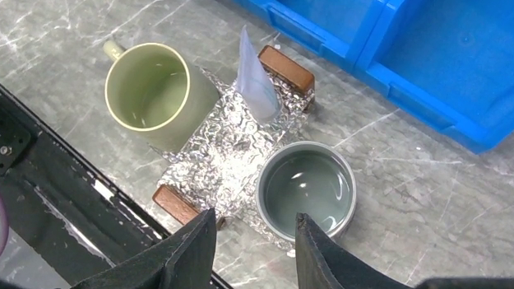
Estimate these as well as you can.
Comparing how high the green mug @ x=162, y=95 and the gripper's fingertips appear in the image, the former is higher.
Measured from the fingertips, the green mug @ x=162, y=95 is 328mm away.
